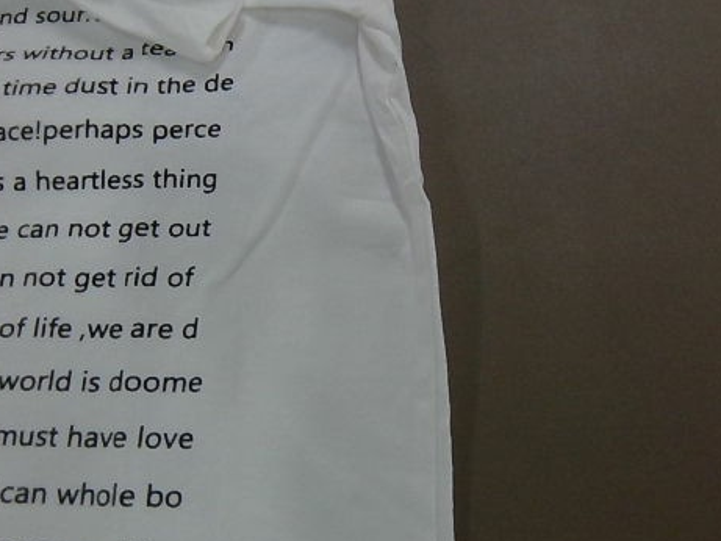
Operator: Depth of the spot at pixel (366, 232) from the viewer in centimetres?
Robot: 30.8 cm
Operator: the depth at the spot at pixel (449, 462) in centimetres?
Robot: 27.6 cm
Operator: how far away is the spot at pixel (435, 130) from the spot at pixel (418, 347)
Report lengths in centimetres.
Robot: 9.9 cm
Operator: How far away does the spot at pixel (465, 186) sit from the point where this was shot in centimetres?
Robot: 31.2 cm
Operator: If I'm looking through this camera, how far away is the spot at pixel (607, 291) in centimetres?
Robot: 29.0 cm
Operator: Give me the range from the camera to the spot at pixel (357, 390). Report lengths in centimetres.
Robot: 28.8 cm
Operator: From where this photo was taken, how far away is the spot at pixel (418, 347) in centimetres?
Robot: 28.9 cm
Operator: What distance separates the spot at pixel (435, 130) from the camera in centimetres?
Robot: 32.3 cm
